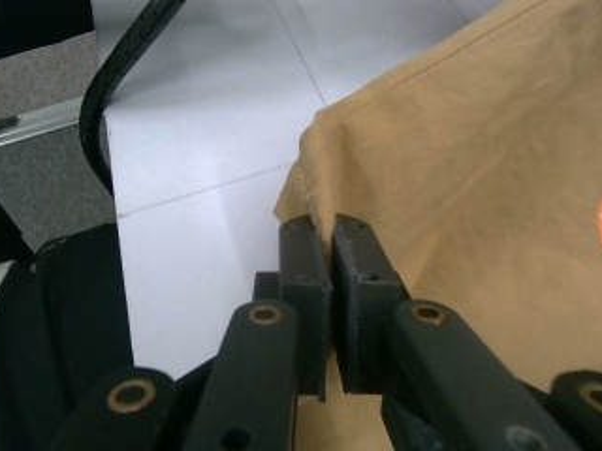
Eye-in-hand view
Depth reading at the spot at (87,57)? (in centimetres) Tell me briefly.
It's roughly 112.2 cm from the lens.

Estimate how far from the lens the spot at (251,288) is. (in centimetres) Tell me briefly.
Looks like 15.6 cm.

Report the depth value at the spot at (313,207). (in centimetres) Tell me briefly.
It's roughly 10.3 cm from the lens.

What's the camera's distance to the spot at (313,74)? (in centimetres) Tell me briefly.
Around 20.9 cm.

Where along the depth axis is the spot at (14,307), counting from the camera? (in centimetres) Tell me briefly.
22.9 cm, roughly.

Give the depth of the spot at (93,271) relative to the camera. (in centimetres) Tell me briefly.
Depth: 24.4 cm.

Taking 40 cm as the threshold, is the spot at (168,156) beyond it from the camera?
No

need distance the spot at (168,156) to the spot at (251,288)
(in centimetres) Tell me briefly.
The distance is about 7.8 cm.

